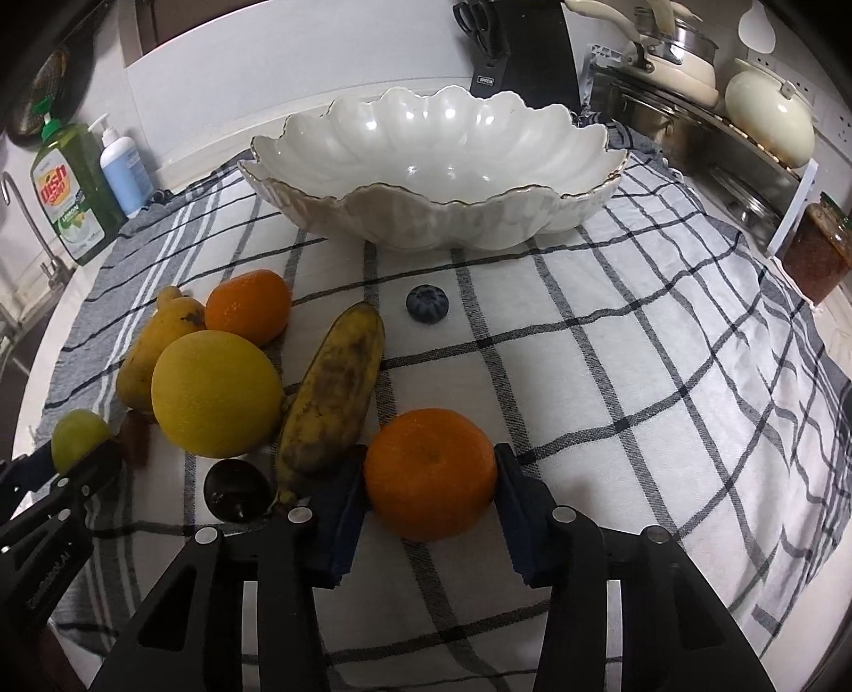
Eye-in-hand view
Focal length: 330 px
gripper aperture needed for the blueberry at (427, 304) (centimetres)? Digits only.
2
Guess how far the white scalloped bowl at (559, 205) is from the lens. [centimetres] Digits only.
14
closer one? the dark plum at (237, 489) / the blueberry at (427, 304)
dark plum
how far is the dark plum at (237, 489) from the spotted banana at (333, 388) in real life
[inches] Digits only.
2
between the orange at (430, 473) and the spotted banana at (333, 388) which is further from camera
spotted banana
